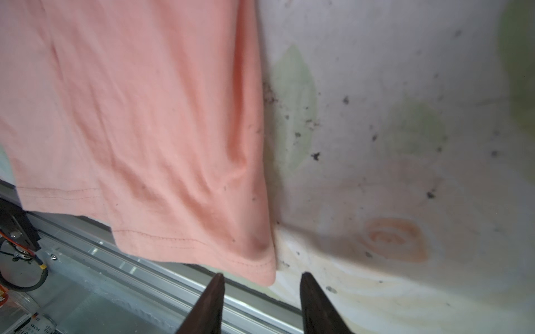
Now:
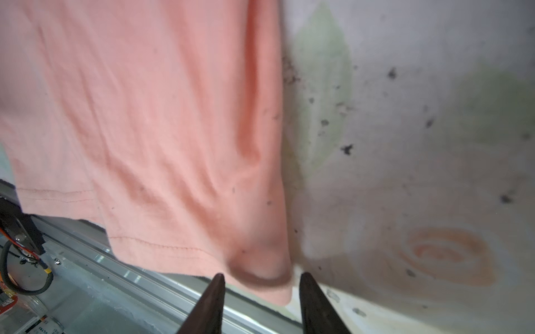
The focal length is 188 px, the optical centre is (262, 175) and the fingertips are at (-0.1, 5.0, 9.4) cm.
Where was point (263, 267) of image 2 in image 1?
[250, 254]
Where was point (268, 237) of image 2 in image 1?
[254, 228]
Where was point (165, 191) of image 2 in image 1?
[164, 190]
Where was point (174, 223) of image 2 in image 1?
[172, 217]
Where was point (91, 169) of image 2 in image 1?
[98, 170]
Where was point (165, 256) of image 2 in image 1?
[165, 247]
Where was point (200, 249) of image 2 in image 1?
[196, 239]
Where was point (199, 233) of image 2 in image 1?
[195, 225]
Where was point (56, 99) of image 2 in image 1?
[66, 109]
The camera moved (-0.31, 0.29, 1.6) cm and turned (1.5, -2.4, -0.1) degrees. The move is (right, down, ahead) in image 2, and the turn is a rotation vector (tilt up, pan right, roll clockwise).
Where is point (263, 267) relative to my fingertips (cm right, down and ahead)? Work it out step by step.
In image 1: (250, 254)
Lens distortion: small
With the camera's turn undone = (250, 254) rotated by (-1.5, 2.4, 0.1) degrees = (258, 260)
Parallax in y = 260 - 267 = -7 px, too small to triangulate
Depth ~ 9.8 cm
Right of the camera ~ 0.0 cm
Down from the camera ~ 4.5 cm
From the fingertips = (right, down, depth) - fingertips = (0.0, 4.5, 9.8) - (-0.1, 5.0, 9.4) = (0.1, -0.5, 0.4) cm
Is that point where the fingertips would close? maybe
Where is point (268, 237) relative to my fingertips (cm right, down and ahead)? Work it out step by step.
In image 1: (254, 228)
Lens distortion: small
With the camera's turn undone = (254, 228) rotated by (-1.5, 2.4, 0.1) degrees = (262, 233)
Parallax in x = 262 - 268 = -6 px, too small to triangulate
Depth ~ 9.1 cm
Right of the camera ~ 0.3 cm
Down from the camera ~ 2.8 cm
From the fingertips = (right, down, depth) - fingertips = (0.3, 2.8, 9.1) - (-0.1, 5.0, 9.4) = (0.4, -2.2, -0.3) cm
Is that point where the fingertips would close? no
